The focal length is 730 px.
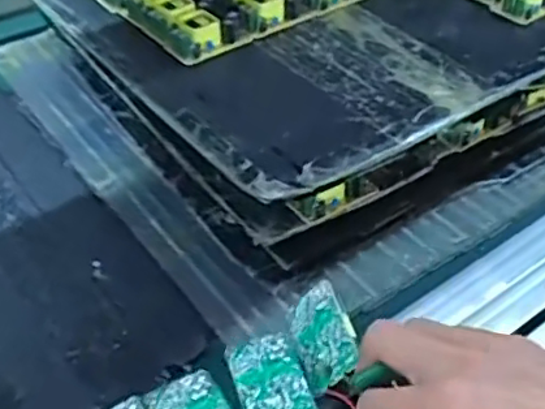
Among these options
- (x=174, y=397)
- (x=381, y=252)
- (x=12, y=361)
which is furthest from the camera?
(x=381, y=252)

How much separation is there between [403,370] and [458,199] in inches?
11.40

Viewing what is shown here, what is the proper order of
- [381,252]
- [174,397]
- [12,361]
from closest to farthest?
[174,397], [12,361], [381,252]

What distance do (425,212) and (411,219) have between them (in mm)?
14

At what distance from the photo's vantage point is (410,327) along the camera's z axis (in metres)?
0.38

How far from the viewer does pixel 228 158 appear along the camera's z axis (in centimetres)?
49.7

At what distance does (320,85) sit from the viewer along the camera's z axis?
1.835ft

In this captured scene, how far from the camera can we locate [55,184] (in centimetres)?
67.0

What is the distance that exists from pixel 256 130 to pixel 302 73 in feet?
0.29

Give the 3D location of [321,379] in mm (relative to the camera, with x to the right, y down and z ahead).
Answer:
(28, 99, 410)

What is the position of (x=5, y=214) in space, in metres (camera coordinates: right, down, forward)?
(-0.222, 0.008, 0.628)

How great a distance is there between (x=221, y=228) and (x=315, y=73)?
0.488 ft

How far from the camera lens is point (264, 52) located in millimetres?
596

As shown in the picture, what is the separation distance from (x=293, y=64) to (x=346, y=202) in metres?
0.13

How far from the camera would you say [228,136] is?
20.12 inches

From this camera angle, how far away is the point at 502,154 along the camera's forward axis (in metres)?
0.62

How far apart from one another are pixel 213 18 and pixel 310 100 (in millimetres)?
116

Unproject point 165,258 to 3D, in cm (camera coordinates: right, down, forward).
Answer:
(-8.5, 4.3, 59.2)

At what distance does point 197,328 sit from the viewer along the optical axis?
535 mm

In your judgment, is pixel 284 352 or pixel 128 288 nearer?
pixel 284 352

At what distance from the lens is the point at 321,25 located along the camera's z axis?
627mm

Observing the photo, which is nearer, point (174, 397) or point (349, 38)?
point (174, 397)

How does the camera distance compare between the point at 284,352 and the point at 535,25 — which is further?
the point at 535,25
